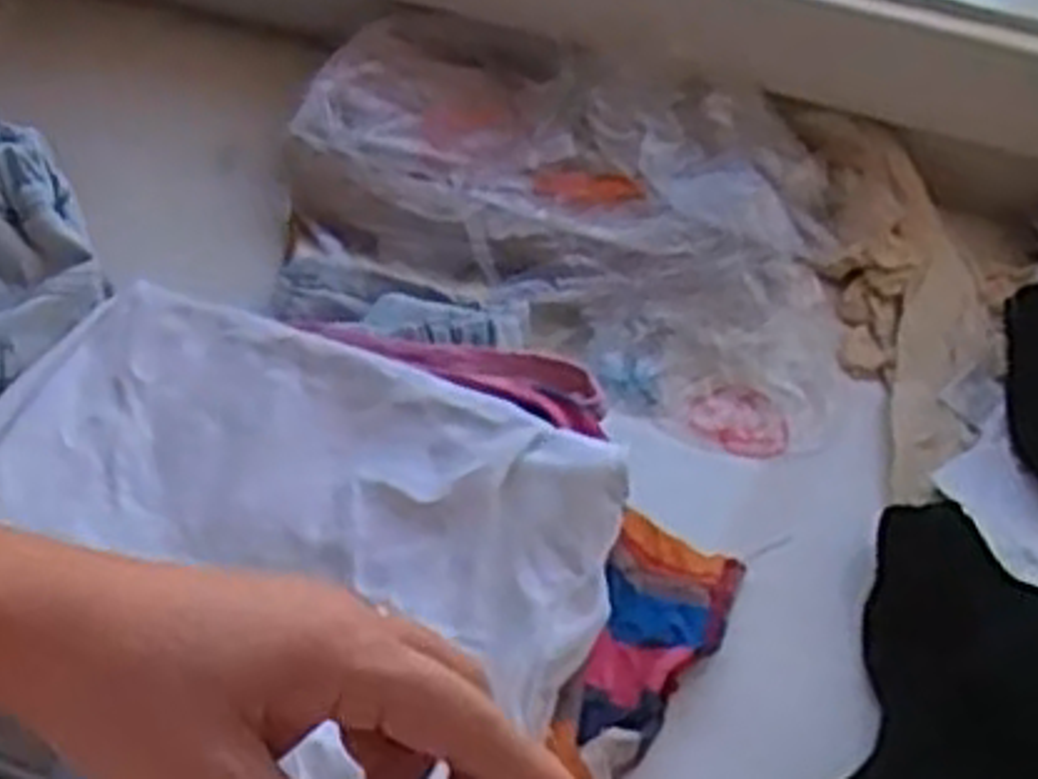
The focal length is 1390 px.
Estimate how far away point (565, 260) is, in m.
0.65
